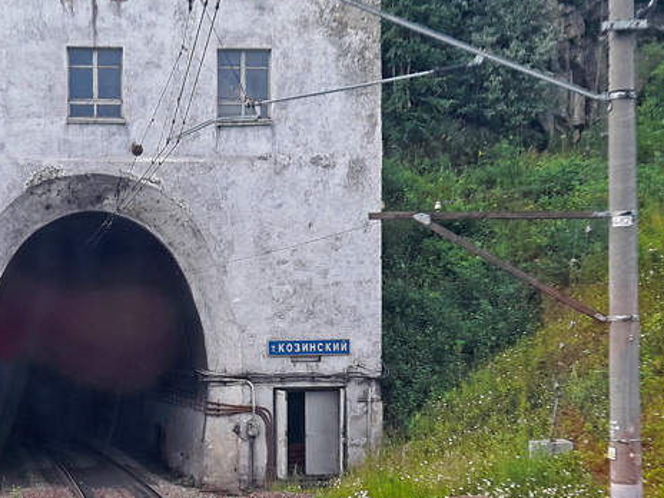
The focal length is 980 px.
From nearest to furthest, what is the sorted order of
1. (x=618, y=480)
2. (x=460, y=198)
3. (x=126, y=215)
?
(x=618, y=480), (x=126, y=215), (x=460, y=198)

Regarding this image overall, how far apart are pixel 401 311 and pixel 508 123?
28.0ft

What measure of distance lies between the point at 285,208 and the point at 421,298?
351 cm

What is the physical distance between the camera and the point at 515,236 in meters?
21.5

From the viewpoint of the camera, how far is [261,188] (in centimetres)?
1883

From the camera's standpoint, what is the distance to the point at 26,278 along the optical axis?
82.7ft

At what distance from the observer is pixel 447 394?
19058 millimetres

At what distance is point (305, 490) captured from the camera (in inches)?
713

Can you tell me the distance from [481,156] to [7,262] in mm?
12695

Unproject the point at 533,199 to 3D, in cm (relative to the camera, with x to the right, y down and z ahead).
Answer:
(419, -100, 2275)

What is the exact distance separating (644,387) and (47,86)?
37.0ft

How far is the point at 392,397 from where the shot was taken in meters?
19.7

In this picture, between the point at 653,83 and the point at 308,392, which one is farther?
the point at 653,83

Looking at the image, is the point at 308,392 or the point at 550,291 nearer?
the point at 550,291

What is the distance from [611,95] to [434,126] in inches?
663

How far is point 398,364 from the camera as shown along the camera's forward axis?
19920mm

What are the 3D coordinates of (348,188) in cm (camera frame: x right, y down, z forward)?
(22, -113, 1933)

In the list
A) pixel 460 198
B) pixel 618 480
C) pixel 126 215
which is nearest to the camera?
pixel 618 480

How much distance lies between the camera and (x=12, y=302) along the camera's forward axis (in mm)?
26354

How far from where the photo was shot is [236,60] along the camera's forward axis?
1891cm

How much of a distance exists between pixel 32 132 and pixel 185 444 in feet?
25.0

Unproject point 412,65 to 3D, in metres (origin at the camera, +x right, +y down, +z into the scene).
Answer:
(2.00, -4.91, 28.07)

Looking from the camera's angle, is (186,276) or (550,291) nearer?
(550,291)
